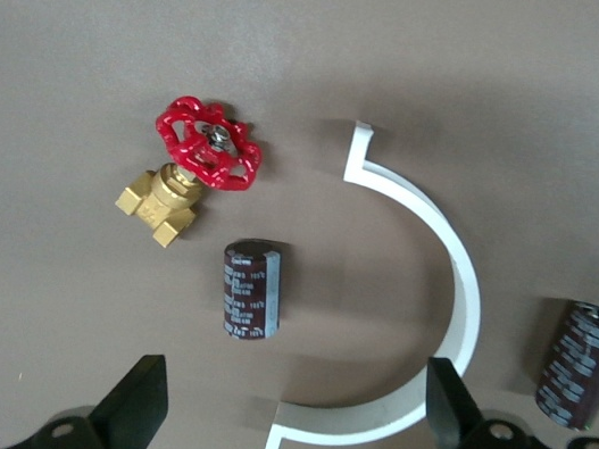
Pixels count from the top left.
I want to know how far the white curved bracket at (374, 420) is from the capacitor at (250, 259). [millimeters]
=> About 121 millimeters
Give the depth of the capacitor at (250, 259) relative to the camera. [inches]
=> About 8.5 inches
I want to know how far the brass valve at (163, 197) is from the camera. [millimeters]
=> About 212 millimeters
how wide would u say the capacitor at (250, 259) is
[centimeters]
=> About 2.8 centimeters
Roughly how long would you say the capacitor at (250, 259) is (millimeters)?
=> About 51 millimeters
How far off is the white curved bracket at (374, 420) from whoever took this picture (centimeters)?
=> About 25.2 centimeters
